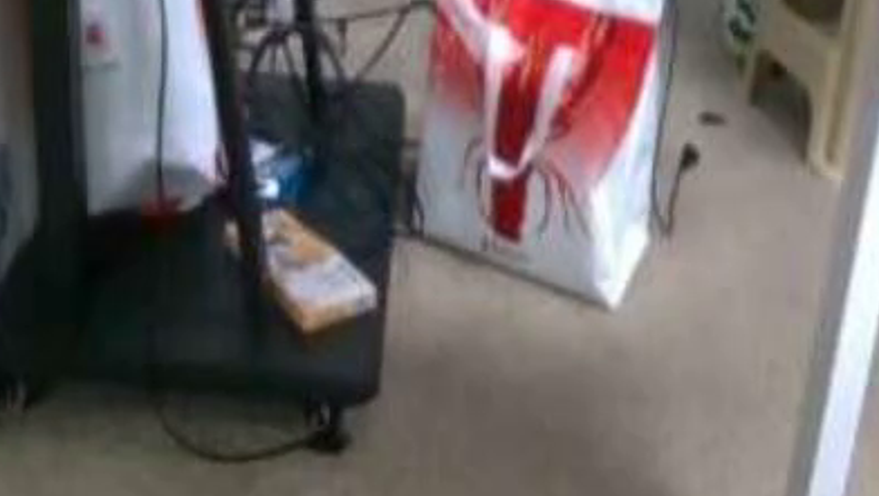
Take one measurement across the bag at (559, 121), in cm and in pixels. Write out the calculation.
Actual size ≈ 29.5 cm
Edge pixels: (427, 106), (658, 133)
Size in the image = sqrt((658 - 427)^2 + (133 - 106)^2) = 233 px
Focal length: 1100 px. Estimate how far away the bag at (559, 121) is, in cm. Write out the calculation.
Depth = focal length * actual size / size in the image = 1100 * 29.5 / 233 = 139.3 cm
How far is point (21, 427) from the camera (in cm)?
112.2
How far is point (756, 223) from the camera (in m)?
1.59
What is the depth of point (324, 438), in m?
1.14
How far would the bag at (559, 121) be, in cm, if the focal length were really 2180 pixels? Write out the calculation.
Depth = focal length * actual size / size in the image = 2180 * 29.5 / 233 = 276.0 cm
